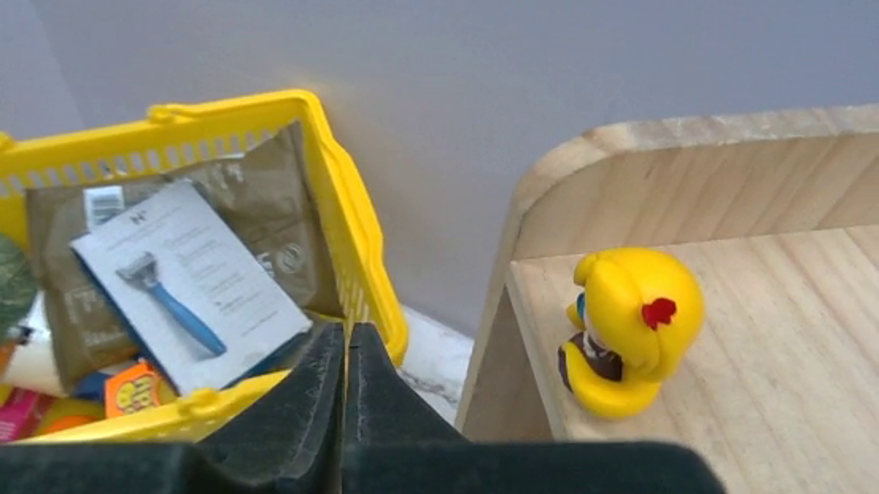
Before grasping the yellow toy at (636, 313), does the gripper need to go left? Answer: no
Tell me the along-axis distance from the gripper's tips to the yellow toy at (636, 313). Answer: 0.012 meters
